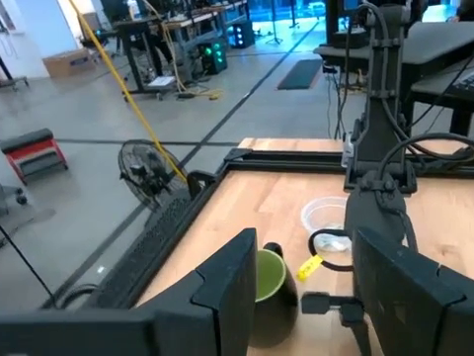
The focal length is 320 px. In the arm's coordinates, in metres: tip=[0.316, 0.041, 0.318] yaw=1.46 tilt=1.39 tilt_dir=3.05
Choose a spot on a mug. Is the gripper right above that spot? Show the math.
Mug: pixel (266, 282)
Going straight down, the gripper lands: below the picture
Offset right in the picture: about -0.044 m
Offset up in the picture: about 0.206 m
Picture right, in the arm's axes = (cos(yaw), sin(yaw)) = (cos(1.46), sin(1.46)) = (0.111, 0.994)
Picture up, in the arm's axes = (-sin(yaw), cos(yaw)) = (-0.994, 0.111)
Move = offset right * picture right + offset up * picture up = -0.044 * (0.111, 0.994) + 0.206 * (-0.994, 0.111) = (-0.210, -0.021) m
Target = tip + move = (0.316, 0.041) + (-0.210, -0.021) = (0.106, 0.020) m
Distance to move = sqrt((-0.210)^2 + (-0.021)^2) = 0.211 m
Lined up (within 0.02 m)? 0.211 >= 0.02, so no
